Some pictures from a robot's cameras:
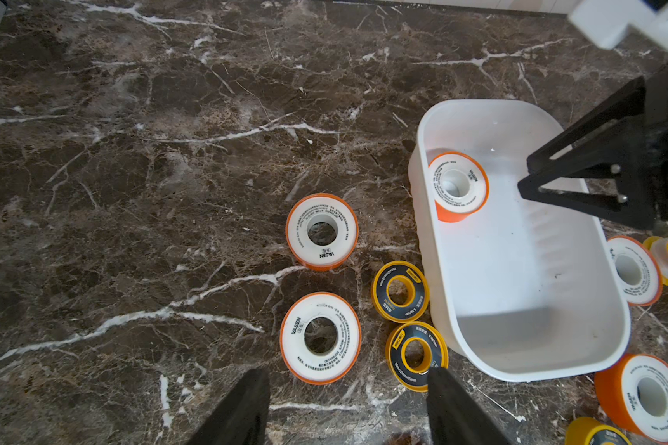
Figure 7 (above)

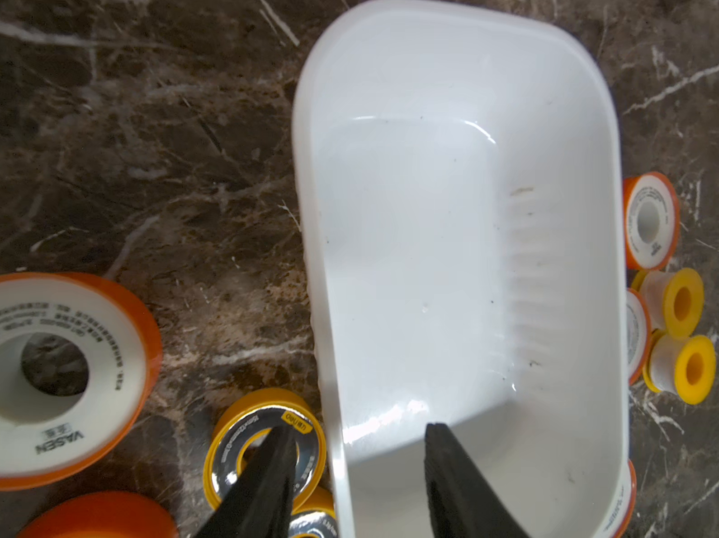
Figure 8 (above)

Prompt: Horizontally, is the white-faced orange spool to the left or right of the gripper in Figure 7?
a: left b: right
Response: b

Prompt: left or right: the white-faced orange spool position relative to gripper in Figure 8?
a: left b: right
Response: a

